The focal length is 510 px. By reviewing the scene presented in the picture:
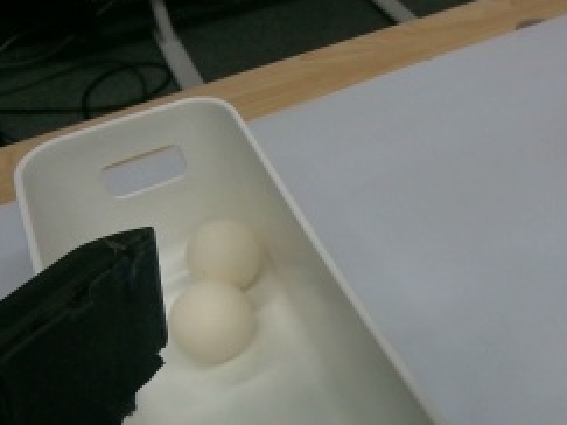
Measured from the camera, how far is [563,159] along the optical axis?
1.095 ft

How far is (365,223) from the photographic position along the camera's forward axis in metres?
0.317

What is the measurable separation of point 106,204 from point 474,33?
39.8cm

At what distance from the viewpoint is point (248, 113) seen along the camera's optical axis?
0.446m

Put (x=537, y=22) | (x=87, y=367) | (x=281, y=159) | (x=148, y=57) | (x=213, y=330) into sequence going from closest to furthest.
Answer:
(x=87, y=367)
(x=213, y=330)
(x=281, y=159)
(x=537, y=22)
(x=148, y=57)

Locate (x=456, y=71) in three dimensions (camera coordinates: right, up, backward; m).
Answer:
(0.147, 0.121, -0.419)

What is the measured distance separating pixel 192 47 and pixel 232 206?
5.020 feet

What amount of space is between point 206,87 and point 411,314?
0.993 feet

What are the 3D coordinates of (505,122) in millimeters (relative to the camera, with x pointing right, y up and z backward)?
(169, 69, -368)

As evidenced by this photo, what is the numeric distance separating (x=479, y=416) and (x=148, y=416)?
15.8cm

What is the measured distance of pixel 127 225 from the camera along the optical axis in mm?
291

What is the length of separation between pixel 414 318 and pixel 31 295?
227 mm

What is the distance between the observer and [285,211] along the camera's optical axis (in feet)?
0.698

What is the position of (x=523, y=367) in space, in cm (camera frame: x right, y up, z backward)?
(12.2, -7.9, -23.9)

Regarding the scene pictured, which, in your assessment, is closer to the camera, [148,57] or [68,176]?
[68,176]

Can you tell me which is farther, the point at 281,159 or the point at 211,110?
the point at 281,159

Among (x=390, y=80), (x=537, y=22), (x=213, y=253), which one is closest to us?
(x=213, y=253)

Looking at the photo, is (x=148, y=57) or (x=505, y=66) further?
(x=148, y=57)

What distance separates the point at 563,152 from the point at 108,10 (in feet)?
6.336

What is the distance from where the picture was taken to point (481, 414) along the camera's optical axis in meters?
0.227

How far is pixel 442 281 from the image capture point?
281 mm

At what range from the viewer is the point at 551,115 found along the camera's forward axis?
36.7 cm

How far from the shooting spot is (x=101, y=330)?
7.4cm
